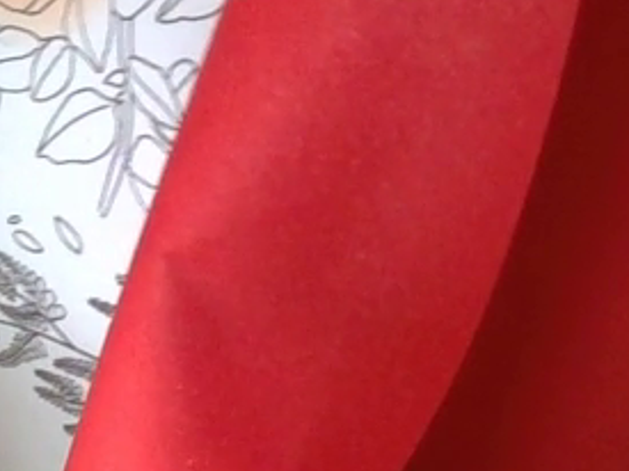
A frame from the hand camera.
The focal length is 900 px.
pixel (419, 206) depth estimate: 7.2 cm
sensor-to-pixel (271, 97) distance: 7.7 cm
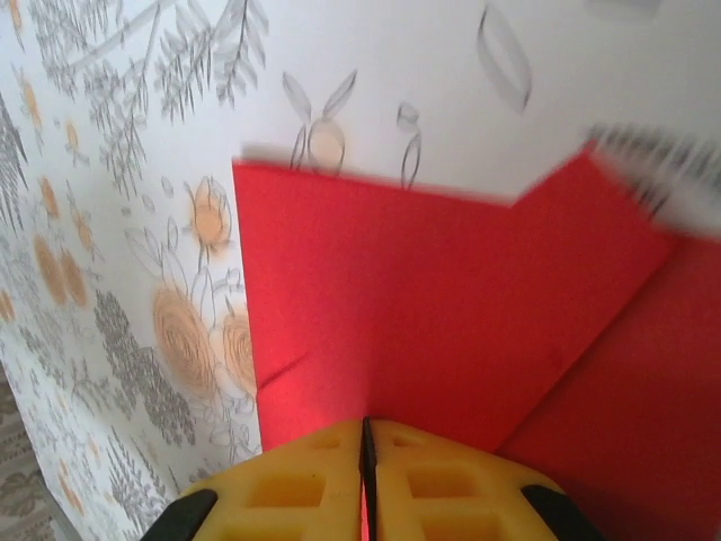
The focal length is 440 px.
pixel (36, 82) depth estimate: 17.1 cm
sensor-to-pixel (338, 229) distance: 8.2 cm
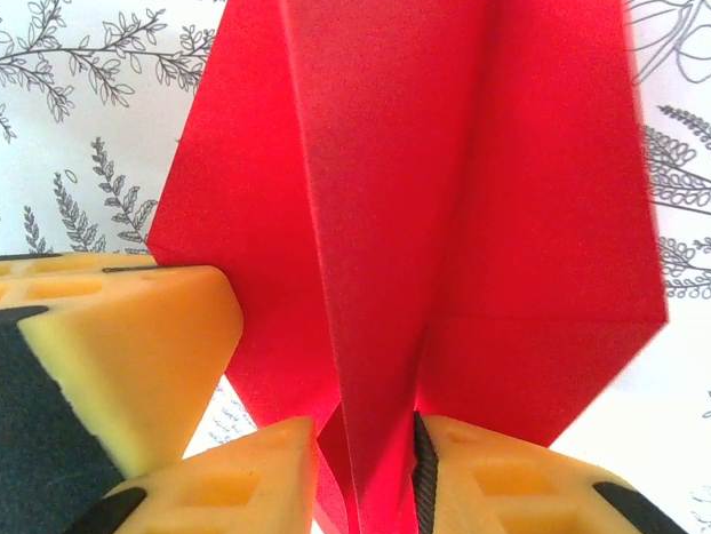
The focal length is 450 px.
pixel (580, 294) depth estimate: 8.9 cm
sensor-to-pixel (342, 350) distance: 7.6 cm
